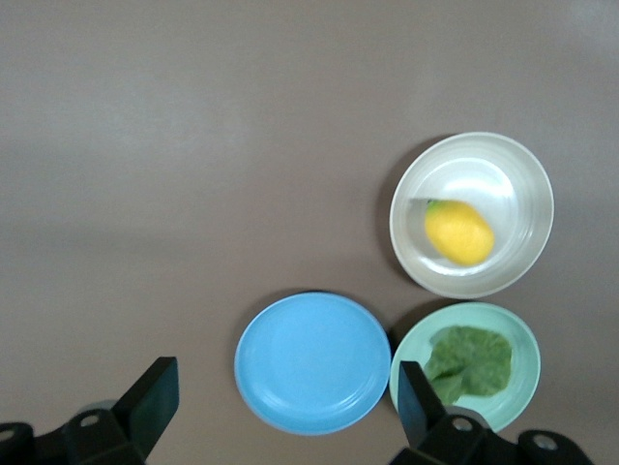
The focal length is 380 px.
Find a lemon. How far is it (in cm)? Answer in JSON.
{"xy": [458, 232], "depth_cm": 40.9}
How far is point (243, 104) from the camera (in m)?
0.433
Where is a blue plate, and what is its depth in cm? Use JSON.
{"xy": [312, 360], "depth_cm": 49.4}
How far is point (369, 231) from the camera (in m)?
0.468
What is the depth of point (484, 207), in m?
0.459
